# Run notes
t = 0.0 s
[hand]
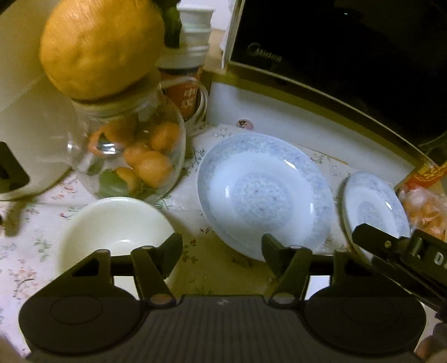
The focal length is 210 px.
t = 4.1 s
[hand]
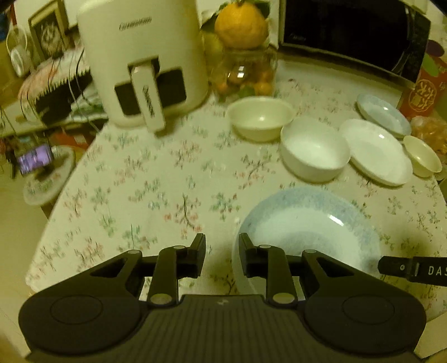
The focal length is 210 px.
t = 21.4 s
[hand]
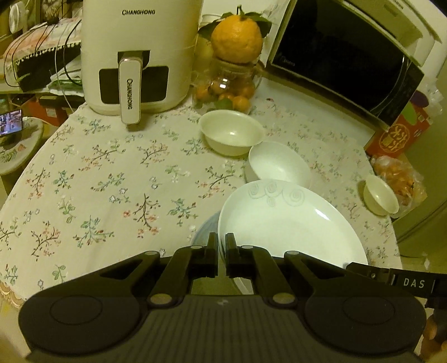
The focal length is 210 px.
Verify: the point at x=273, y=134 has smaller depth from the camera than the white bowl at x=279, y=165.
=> no
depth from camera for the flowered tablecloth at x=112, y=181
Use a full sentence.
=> In this image, the depth of the flowered tablecloth at x=112, y=181 is roughly 28.2 cm.
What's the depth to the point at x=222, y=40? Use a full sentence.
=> The estimated depth of the point at x=222, y=40 from the camera is 30.3 cm.
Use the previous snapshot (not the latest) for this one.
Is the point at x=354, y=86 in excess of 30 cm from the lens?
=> yes
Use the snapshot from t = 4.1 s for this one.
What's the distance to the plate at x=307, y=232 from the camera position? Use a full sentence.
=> The distance between the lens and the plate at x=307, y=232 is 22.8 cm.
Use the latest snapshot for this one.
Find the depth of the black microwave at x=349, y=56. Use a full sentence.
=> The depth of the black microwave at x=349, y=56 is 37.5 cm.
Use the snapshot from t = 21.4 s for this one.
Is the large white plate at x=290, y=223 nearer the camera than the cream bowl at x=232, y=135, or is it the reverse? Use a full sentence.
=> Comparing the large white plate at x=290, y=223 and the cream bowl at x=232, y=135, the smaller distance from the camera belongs to the large white plate.
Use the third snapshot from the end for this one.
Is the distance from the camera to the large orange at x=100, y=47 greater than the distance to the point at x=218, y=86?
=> no
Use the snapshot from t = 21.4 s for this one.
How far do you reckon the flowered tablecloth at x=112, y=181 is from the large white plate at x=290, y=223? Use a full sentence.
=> The vector from the flowered tablecloth at x=112, y=181 to the large white plate at x=290, y=223 has a length of 25.4 cm.
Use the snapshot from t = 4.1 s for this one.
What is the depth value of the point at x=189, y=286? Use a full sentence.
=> The z-distance from the camera to the point at x=189, y=286 is 21.8 cm.
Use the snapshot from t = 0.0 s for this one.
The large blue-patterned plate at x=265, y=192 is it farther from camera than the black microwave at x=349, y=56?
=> yes
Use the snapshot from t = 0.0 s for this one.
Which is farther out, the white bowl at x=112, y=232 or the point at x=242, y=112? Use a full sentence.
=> Measured from the camera, the farther of the white bowl at x=112, y=232 and the point at x=242, y=112 is the point at x=242, y=112.
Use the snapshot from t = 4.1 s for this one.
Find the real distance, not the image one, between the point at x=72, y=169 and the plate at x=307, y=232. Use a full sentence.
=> The Euclidean distance from the point at x=72, y=169 to the plate at x=307, y=232 measures 71.4 cm.
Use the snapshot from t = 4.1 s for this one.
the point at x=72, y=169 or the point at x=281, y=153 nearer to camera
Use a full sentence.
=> Looking at the point at x=72, y=169 and the point at x=281, y=153, what sits nearer the lens is the point at x=281, y=153.
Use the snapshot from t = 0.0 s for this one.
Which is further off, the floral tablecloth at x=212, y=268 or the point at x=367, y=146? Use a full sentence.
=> Of the floral tablecloth at x=212, y=268 and the point at x=367, y=146, the one sitting further away is the point at x=367, y=146.
